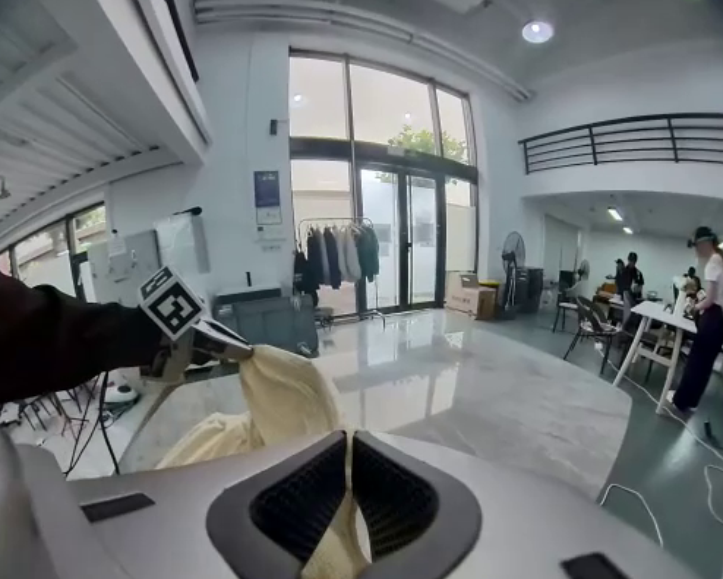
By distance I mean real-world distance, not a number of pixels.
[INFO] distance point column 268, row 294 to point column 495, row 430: 2.3 m.
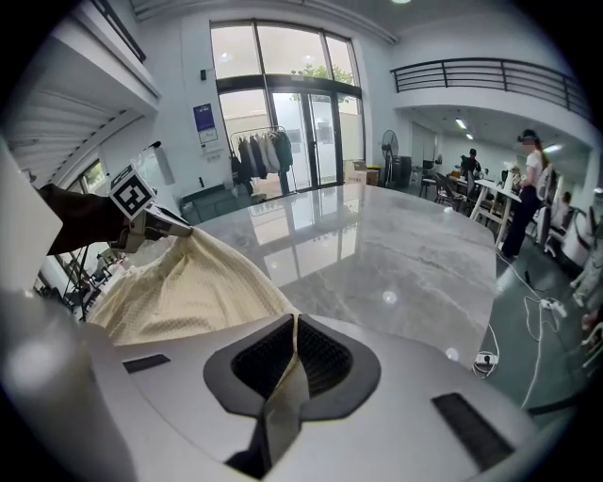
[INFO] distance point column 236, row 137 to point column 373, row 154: 3.4 m.
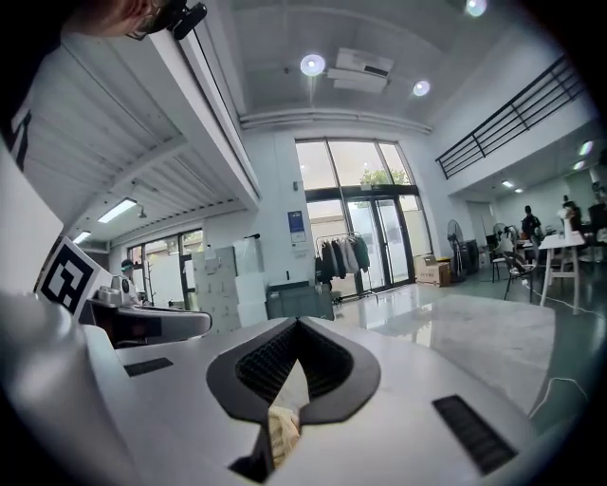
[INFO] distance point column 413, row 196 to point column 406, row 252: 1.8 m.
